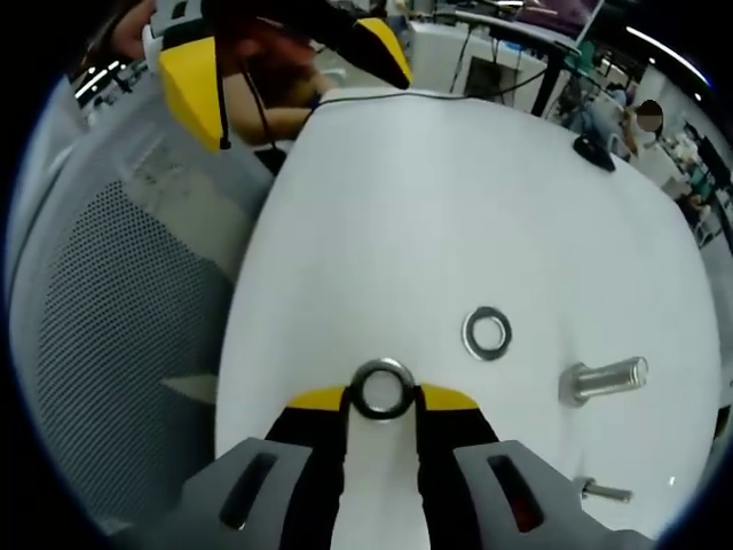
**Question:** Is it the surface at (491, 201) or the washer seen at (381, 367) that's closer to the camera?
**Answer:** Looks like the washer seen at (381, 367).

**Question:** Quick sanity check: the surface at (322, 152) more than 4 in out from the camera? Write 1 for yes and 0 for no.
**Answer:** 1

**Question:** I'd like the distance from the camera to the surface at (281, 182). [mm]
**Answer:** About 206 mm from the camera.

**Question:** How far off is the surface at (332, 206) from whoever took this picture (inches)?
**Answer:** 7.5 in or so.

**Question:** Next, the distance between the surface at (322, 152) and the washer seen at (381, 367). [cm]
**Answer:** approx 21.2 cm

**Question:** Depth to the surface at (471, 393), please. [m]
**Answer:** Roughly 0.127 m from the viewpoint.

